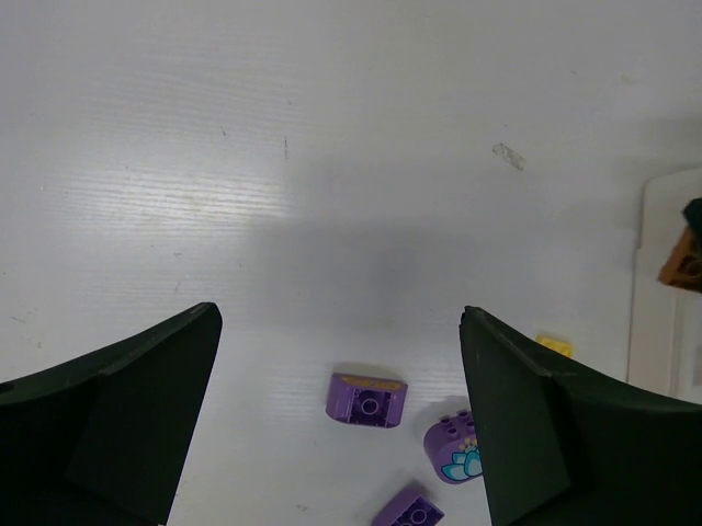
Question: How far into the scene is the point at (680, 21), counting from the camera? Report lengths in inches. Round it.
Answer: 13 in, roughly.

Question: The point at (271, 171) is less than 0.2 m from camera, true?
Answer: no

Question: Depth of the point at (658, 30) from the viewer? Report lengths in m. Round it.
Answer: Close to 0.34 m.

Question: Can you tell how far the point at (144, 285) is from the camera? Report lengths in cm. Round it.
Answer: 32 cm.

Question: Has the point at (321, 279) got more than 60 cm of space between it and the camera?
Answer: no

